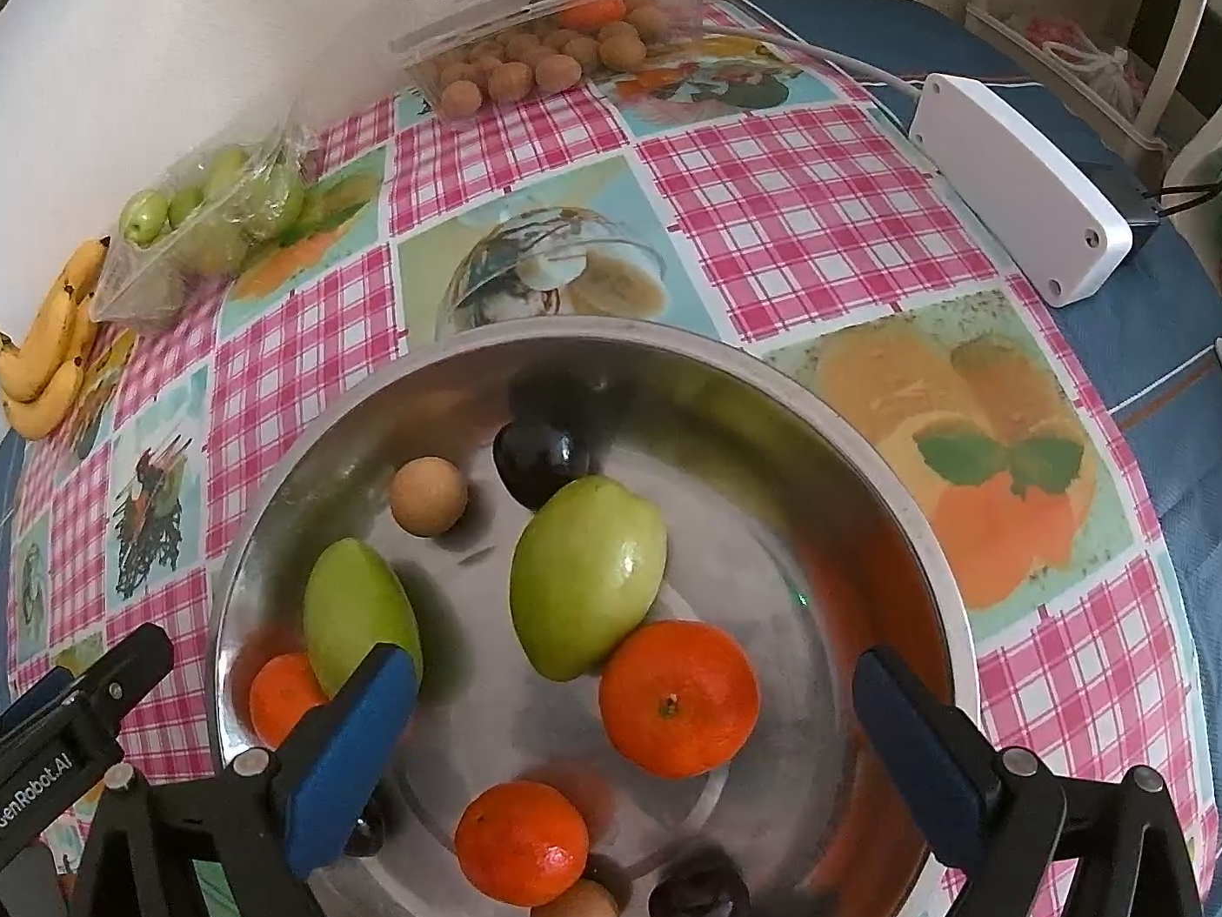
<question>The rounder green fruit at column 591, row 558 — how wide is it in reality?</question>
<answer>4.9 cm</answer>
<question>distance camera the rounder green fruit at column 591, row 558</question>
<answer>12.8 cm</answer>
